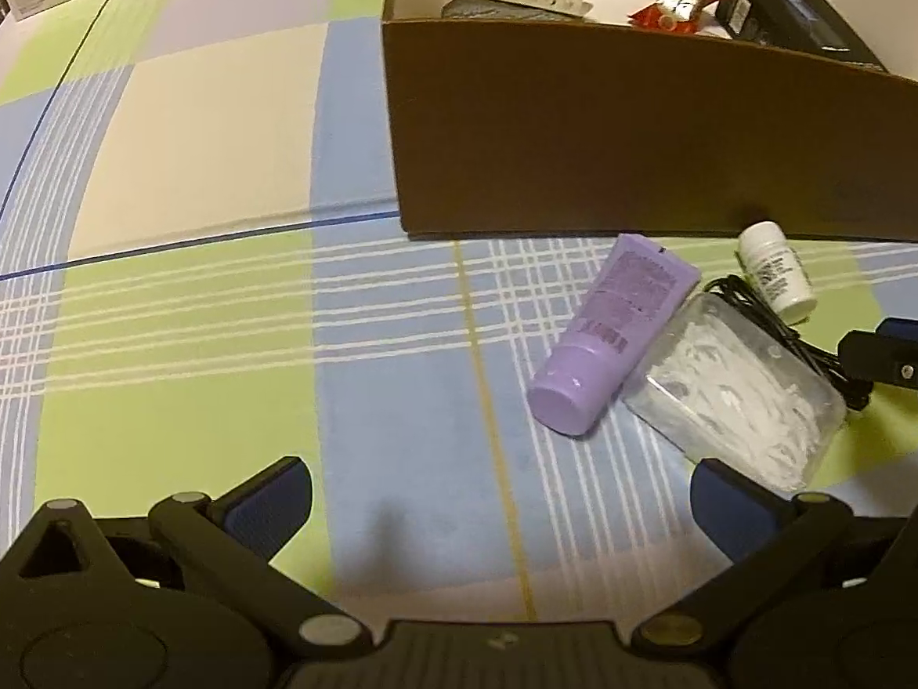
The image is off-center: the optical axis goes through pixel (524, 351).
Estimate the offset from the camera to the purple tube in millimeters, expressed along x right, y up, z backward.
(61, 16, -252)
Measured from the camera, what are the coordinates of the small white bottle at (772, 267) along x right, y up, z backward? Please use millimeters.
(127, 26, -254)
